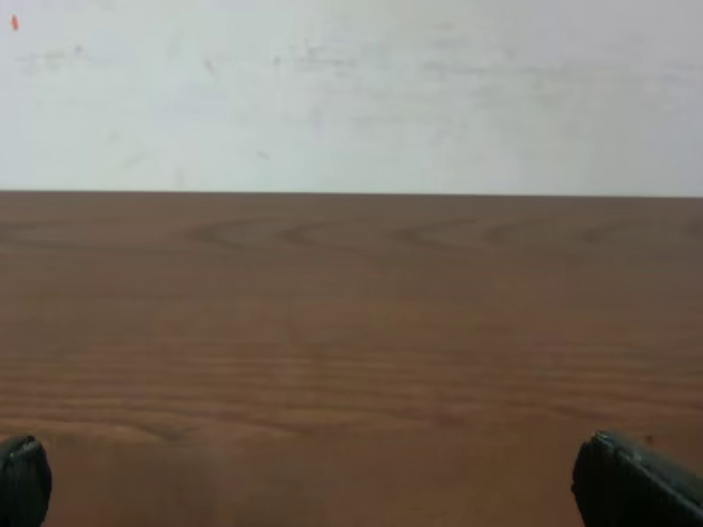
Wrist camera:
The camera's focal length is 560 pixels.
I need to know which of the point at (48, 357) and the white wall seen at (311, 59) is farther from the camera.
white wall seen at (311, 59)
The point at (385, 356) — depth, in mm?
388
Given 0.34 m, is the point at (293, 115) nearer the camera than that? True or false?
false
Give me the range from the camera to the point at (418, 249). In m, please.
0.529
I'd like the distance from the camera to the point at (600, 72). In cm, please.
61.9
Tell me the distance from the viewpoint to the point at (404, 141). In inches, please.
24.4
